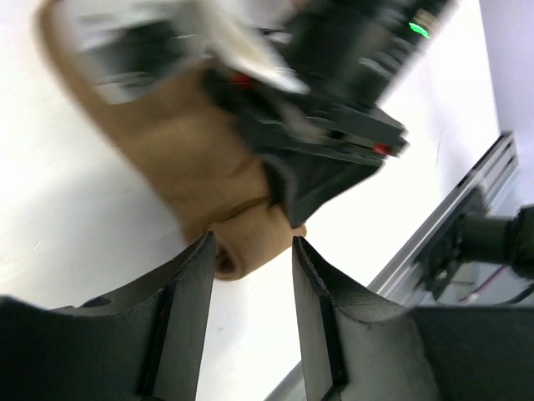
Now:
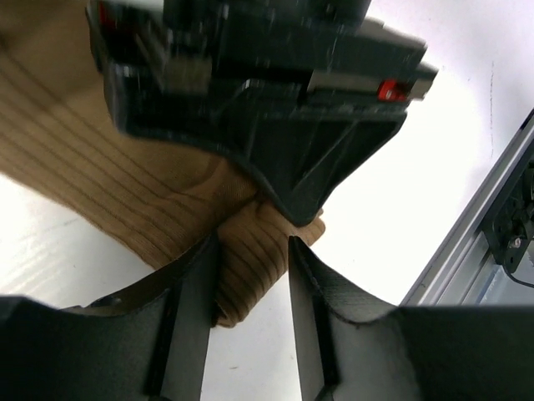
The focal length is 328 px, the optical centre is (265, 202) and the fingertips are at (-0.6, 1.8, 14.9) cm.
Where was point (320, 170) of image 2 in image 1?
[320, 190]
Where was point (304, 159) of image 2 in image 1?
[314, 181]
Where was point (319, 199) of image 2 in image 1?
[312, 210]
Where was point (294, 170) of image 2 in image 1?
[304, 186]
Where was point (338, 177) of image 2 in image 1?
[329, 196]
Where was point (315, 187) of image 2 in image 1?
[312, 201]
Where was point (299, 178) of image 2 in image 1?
[306, 193]
